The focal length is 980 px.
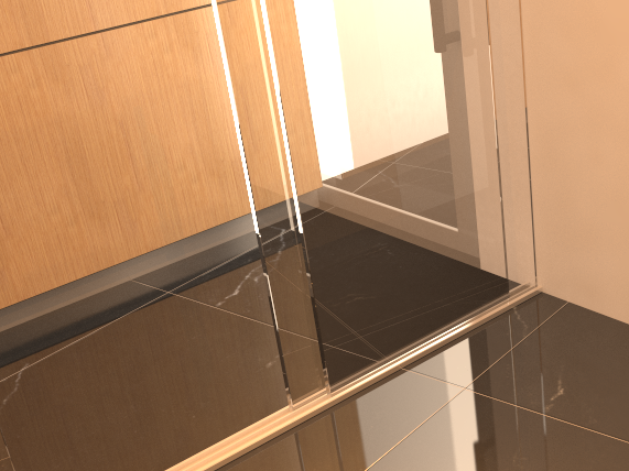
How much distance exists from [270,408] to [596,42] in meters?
1.38

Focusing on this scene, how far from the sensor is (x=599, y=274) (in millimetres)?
2961

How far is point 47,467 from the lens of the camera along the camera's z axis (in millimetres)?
2720

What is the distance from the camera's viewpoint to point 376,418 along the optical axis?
2677 mm

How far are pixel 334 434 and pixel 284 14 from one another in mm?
1109

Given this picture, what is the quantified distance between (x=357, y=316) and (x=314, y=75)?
2.30 feet

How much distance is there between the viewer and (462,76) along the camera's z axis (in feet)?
9.11

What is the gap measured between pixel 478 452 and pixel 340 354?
1.65 feet

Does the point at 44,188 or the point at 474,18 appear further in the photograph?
the point at 44,188

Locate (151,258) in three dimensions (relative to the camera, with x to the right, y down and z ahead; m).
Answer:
(-0.62, 0.09, 3.83)

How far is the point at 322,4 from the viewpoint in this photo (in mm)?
2444

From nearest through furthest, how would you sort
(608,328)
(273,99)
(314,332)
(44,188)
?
(273,99) < (314,332) < (608,328) < (44,188)

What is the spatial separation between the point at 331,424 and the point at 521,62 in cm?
121

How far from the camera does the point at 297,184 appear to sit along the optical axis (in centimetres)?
253

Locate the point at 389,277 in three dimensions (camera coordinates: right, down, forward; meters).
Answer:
(0.22, 0.12, 2.80)

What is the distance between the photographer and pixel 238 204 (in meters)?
3.94

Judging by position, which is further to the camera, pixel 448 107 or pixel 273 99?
pixel 448 107

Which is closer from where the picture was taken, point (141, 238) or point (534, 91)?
point (534, 91)

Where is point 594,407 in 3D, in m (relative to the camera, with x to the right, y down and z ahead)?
(0.75, 0.46, 2.56)

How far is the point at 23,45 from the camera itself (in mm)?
3307

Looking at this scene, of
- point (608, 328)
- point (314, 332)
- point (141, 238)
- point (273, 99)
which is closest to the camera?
point (273, 99)

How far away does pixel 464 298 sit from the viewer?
3.01 m

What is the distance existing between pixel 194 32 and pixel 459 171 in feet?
4.23
